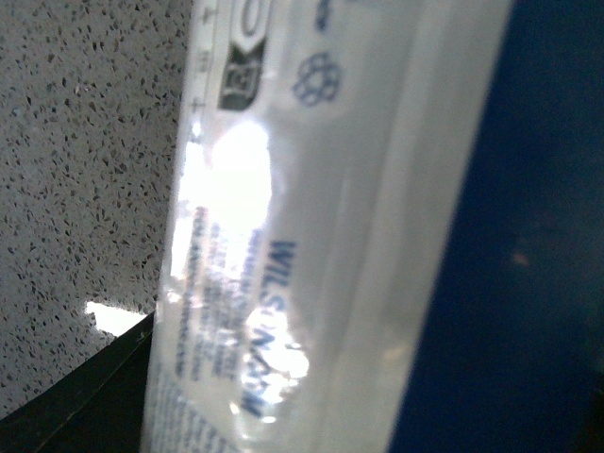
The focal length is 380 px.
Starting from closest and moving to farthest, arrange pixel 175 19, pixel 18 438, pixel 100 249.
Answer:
pixel 18 438, pixel 175 19, pixel 100 249

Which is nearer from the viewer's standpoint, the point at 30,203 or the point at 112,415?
the point at 112,415

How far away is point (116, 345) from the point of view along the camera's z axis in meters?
0.079

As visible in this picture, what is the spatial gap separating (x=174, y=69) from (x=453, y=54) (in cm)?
10.0

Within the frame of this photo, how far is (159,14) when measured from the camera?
0.387ft

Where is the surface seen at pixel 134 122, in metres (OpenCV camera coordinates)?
(-0.057, -0.037, 0.127)

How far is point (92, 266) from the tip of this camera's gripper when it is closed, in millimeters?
97

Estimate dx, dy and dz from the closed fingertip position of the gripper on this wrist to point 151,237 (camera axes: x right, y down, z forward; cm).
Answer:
(-6.1, -2.0, 3.2)

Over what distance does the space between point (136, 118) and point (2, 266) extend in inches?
3.56

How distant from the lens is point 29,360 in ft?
0.515

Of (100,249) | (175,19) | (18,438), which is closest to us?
(18,438)

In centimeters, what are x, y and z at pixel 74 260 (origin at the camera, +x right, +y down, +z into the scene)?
(-8.8, 1.1, 14.4)

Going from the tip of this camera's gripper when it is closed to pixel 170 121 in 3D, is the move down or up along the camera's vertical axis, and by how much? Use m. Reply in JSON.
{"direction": "up", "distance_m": 0.059}

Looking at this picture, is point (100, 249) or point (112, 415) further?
point (100, 249)

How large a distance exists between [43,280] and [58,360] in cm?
3.4

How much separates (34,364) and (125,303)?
57 millimetres

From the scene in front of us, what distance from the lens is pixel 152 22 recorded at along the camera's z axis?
0.119 m

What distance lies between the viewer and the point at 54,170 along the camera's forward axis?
0.458 feet

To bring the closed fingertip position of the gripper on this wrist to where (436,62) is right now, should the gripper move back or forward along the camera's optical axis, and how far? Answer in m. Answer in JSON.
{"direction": "back", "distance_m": 0.054}

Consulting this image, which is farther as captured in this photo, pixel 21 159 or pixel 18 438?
pixel 21 159

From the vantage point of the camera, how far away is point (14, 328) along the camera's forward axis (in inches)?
6.18

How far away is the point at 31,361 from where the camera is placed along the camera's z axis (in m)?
0.157

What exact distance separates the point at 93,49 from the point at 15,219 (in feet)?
0.246

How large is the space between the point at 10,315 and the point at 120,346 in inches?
4.57

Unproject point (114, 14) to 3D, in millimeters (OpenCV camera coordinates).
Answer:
(-62, -72, 123)

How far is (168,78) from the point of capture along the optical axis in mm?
121

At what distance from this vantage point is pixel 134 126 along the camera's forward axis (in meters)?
0.127
